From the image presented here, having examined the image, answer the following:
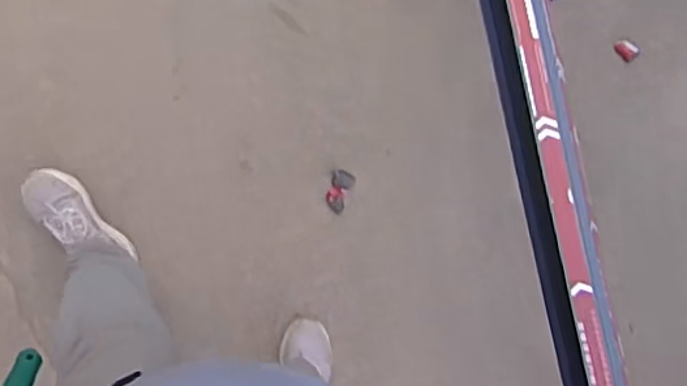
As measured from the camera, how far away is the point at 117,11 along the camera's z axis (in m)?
1.462

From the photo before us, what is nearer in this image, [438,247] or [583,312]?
[583,312]

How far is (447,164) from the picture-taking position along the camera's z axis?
1.556 m

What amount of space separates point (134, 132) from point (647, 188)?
114.4 centimetres

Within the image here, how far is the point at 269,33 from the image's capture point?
4.877 feet

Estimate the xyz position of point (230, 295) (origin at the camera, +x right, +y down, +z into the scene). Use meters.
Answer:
(-0.232, 0.210, 1.502)

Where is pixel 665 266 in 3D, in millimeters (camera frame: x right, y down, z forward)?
(754, 172, 1720)

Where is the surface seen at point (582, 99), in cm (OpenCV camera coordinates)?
(55.3, -21.6, 170.1)

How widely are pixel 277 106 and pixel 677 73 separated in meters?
0.868

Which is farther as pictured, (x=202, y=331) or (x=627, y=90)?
(x=627, y=90)

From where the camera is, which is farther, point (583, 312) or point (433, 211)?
point (433, 211)

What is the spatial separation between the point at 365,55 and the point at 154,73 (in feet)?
1.425

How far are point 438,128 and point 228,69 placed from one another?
45.5cm

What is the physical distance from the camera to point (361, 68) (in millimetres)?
1538

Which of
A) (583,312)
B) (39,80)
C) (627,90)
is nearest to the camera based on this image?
(583,312)

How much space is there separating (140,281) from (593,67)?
3.591ft

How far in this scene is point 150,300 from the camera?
3.971 feet

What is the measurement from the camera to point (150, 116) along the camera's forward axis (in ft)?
4.857

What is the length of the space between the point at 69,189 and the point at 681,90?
127.7cm

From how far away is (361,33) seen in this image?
1535 millimetres

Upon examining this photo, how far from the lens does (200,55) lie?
1482 millimetres

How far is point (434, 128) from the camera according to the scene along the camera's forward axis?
1.557 metres

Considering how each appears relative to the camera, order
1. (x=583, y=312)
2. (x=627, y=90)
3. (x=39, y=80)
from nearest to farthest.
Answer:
(x=583, y=312) < (x=39, y=80) < (x=627, y=90)
